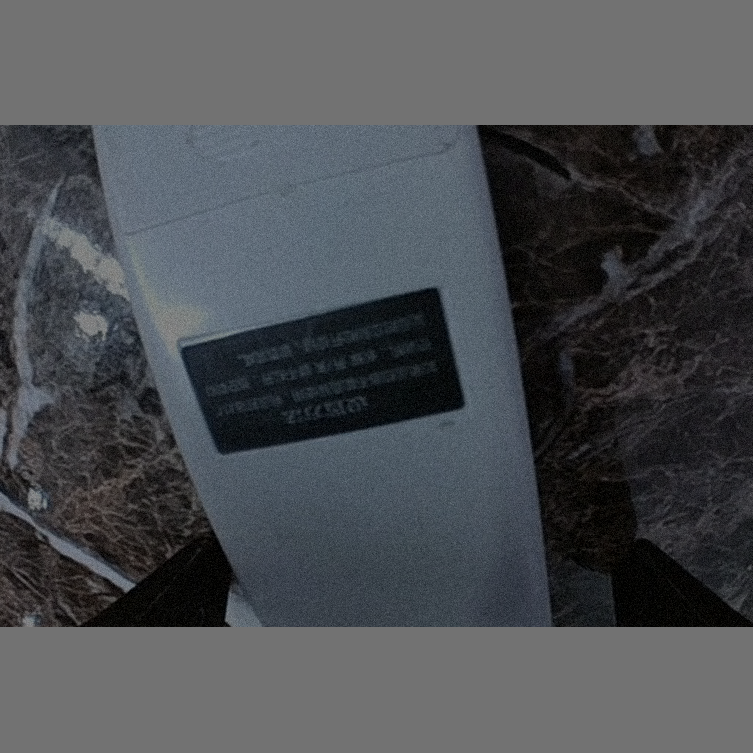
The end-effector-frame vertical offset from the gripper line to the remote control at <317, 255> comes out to 7 centimetres up.
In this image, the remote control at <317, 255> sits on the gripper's left.
